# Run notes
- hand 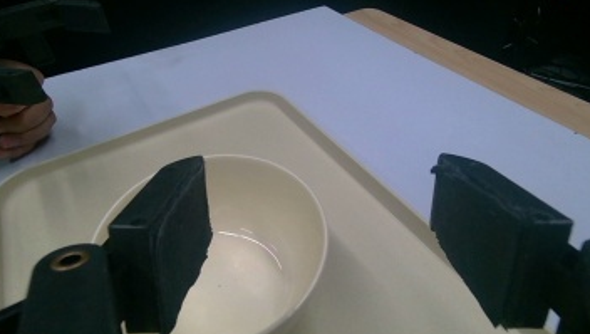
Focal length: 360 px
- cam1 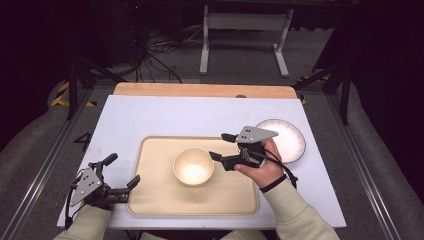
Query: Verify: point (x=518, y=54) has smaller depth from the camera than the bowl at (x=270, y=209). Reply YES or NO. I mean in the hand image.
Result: NO.
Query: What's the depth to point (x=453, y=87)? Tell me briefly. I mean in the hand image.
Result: About 40.4 cm from the camera.
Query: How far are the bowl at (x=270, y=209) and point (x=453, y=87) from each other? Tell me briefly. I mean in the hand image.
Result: 27.5 cm or so.
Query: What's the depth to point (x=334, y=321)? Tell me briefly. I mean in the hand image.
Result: Roughly 22.0 cm from the viewpoint.
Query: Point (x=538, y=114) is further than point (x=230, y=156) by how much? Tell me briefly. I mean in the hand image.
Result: Just about 13.4 cm.
